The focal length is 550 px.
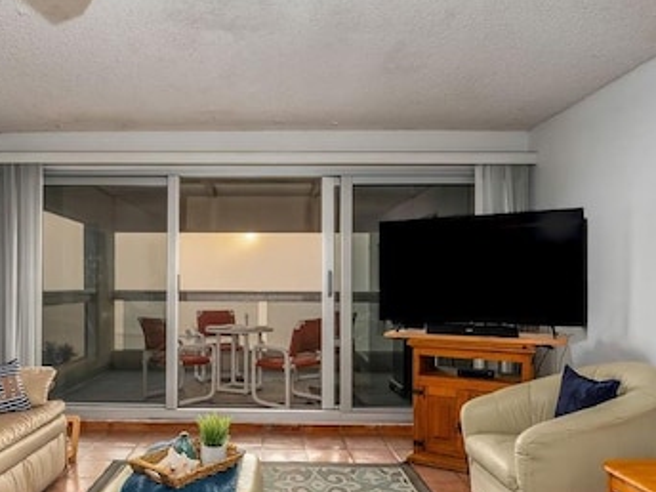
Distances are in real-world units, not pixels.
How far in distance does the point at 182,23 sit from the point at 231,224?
11.2ft

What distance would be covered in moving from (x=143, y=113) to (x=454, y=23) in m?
2.23

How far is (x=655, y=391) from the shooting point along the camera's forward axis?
268 cm

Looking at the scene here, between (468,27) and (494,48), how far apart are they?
336mm

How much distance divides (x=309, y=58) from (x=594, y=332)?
2.49 m

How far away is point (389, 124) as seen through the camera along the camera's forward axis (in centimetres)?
437

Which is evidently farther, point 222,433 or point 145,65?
point 145,65

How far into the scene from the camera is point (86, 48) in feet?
9.27

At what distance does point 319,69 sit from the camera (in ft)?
10.6

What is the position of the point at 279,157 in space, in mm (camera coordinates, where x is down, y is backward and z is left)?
(-674, -4302, 401)

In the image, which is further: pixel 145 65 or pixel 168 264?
pixel 168 264

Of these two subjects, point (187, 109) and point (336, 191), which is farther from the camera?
point (336, 191)

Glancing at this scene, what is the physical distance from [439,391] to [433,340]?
35cm

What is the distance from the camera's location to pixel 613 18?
2.79m

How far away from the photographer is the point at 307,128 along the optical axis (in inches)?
174

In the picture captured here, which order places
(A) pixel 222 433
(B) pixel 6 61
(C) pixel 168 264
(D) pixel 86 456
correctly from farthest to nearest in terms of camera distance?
(C) pixel 168 264 > (D) pixel 86 456 > (B) pixel 6 61 > (A) pixel 222 433

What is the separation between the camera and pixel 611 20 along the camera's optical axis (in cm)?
281

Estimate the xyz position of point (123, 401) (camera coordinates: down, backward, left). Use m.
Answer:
(1.35, -4.52, 1.79)

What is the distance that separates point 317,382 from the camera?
17.6 ft

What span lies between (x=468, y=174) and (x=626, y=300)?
164 cm

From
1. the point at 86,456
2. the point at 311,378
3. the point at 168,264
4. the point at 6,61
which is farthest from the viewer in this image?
the point at 311,378

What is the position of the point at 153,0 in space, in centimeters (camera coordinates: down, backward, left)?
(-106, -240, 77)

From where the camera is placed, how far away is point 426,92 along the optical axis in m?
3.69
